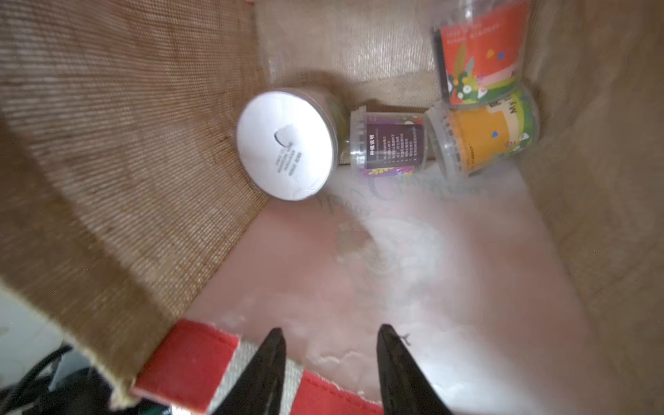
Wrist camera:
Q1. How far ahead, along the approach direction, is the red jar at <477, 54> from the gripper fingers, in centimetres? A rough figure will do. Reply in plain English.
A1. In the pointing direction, the distance still to close between the jaws and the red jar at <477, 54> is 12 centimetres.

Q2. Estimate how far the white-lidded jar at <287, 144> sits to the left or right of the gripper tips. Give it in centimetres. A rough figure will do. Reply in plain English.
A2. The horizontal offset in the image from the tool tip to the white-lidded jar at <287, 144> is 3 centimetres to the left.

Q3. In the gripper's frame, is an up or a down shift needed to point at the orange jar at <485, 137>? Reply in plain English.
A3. For pointing at the orange jar at <485, 137>, the required vertical shift in the tool frame is up.

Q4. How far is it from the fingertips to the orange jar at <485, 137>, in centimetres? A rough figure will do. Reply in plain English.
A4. The Euclidean distance from the gripper fingertips to the orange jar at <485, 137> is 18 centimetres.

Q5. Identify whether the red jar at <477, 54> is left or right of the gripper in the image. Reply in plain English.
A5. To center on the red jar at <477, 54>, the arm must translate right.

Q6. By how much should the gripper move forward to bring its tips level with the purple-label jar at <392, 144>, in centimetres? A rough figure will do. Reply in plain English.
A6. In the pointing direction, the distance still to close between the jaws and the purple-label jar at <392, 144> is 13 centimetres.

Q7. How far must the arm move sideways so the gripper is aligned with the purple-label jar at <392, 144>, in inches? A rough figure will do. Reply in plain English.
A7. Lining my fingers up with the purple-label jar at <392, 144> takes a sideways move of 2 inches to the right.

